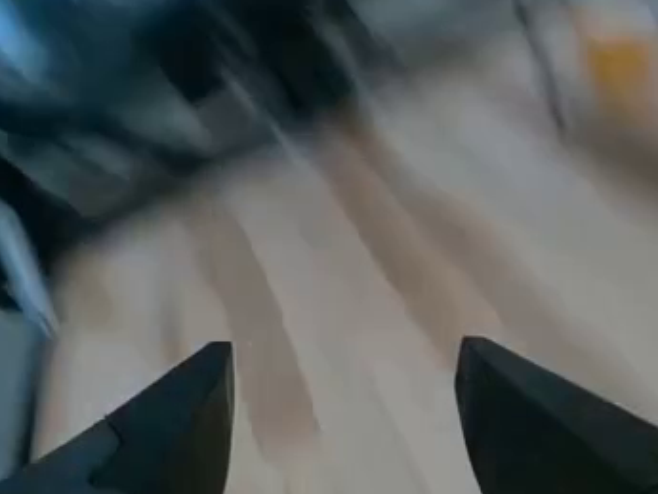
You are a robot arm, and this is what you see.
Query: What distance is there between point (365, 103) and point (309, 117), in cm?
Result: Approximately 6.5 centimetres.
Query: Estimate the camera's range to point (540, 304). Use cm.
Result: Approximately 38.2 centimetres.
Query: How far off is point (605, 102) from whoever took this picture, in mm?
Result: Approximately 481 millimetres.
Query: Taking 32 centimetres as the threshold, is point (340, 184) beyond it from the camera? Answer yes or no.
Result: Yes.
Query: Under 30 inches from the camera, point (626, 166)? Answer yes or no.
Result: Yes.
